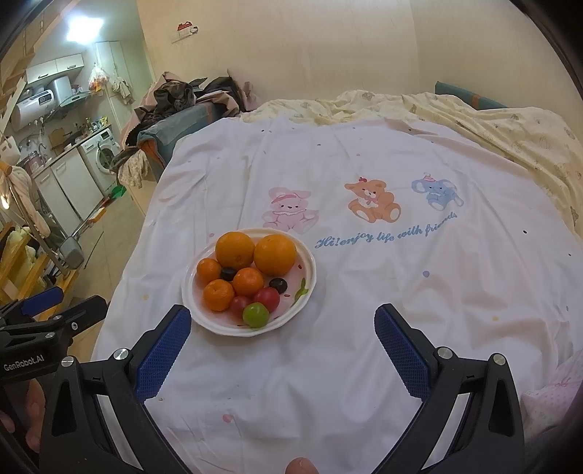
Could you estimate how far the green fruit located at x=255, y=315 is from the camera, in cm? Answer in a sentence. The green fruit located at x=255, y=315 appears at a camera distance of 25.1 centimetres.
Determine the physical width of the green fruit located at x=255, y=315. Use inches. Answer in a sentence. To fit around the green fruit located at x=255, y=315, the fingers should spread 1.2 inches.
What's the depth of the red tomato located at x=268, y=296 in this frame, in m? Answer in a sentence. The distance between the lens and the red tomato located at x=268, y=296 is 0.282 metres.
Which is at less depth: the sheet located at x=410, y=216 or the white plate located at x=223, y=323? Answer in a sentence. Depth-wise, of the sheet located at x=410, y=216 and the white plate located at x=223, y=323, the nearer is the white plate.
